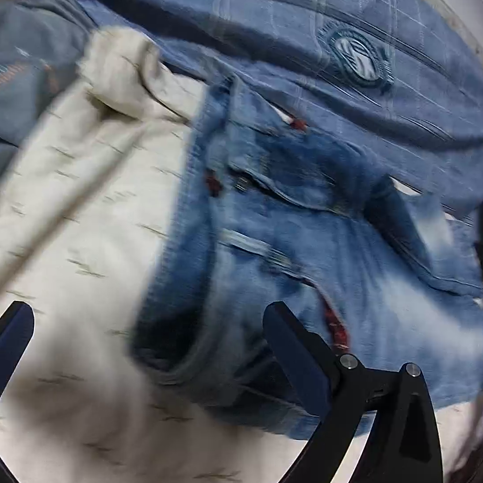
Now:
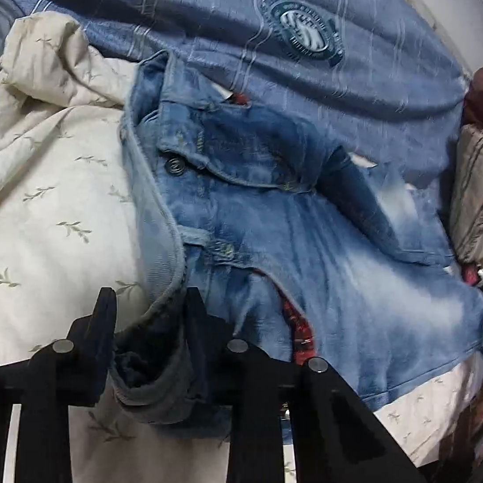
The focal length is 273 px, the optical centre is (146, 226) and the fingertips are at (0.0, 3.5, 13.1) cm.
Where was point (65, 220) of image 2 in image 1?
[146, 223]
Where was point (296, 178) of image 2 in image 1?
[346, 203]
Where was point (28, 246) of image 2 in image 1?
[112, 244]
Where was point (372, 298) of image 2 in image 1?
[404, 318]
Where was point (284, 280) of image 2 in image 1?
[329, 292]
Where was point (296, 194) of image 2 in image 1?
[344, 218]
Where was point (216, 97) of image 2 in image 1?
[279, 122]
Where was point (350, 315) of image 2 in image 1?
[383, 331]
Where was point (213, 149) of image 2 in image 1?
[275, 171]
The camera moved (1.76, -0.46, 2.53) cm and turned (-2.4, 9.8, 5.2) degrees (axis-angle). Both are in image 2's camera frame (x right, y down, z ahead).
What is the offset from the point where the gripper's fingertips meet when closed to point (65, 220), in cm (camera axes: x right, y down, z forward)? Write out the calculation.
Match in image 1: (146, 223)
Lens distortion: too large to triangulate
Depth: about 17.5 cm
Right of the camera = (x - centre x) * depth / focal length = (65 - 146) * 17.5 / 273 = -5.2 cm
Down from the camera = (y - centre y) * depth / focal length = (220 - 226) * 17.5 / 273 = -0.4 cm
From the fingertips = (right, down, depth) - fingertips = (-5.2, -0.4, 17.5) - (0.0, 3.5, 13.1) = (-5.2, -3.9, 4.4) cm
Between the fingers? no
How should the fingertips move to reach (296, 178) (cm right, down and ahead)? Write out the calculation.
Match in image 1: (346, 203)
Lens distortion: too large to triangulate
Depth: about 22.4 cm
Right of the camera: about 14.0 cm
Down from the camera: about -4.5 cm
From the fingertips = (right, down, depth) - fingertips = (14.0, -4.5, 22.4) - (0.0, 3.5, 13.1) = (14.0, -8.0, 9.3) cm
Between the fingers? no
